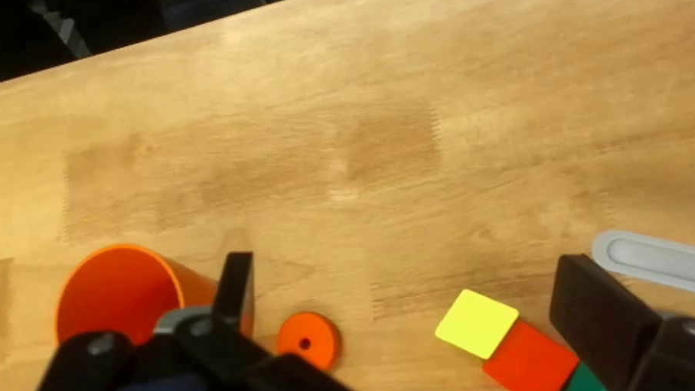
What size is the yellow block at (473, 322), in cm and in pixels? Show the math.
Physical size ≈ 2.9 cm
Edge pixels: (449, 310), (504, 337)
Size in pixels = √((504 − 449)² + (337 − 310)²) = 61 px
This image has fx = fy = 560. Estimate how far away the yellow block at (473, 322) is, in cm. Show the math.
Distance from the camera = focal length × physical size ÷ size in pixels = 560 × 2.9 ÷ 61 = 26.6 cm
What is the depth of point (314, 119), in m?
0.363
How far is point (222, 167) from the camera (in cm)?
37.8
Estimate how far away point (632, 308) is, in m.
0.126
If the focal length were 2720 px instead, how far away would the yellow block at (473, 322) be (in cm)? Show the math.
Distance from the camera = focal length × physical size ÷ size in pixels = 2720 × 2.9 ÷ 61 = 129.3 cm
